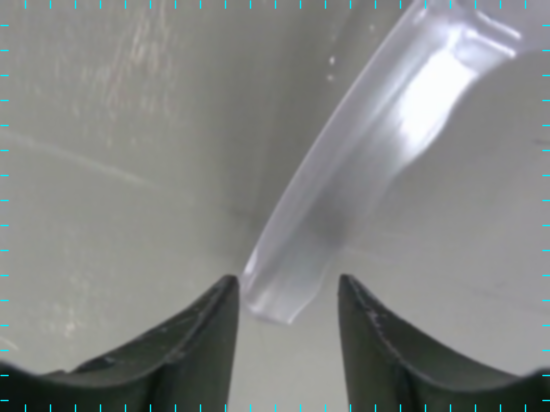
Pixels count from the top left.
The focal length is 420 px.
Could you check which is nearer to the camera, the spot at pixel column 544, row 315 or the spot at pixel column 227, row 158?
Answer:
The spot at pixel column 227, row 158
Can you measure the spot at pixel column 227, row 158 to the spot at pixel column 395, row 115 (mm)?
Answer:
58 millimetres
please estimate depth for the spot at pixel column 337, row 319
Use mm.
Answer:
182 millimetres
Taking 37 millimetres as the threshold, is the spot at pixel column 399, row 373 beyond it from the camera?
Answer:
Yes
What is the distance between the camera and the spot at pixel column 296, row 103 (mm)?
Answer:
138 millimetres
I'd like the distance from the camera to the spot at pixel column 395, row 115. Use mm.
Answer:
141 millimetres
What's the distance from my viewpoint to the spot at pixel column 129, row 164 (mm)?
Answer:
144 millimetres
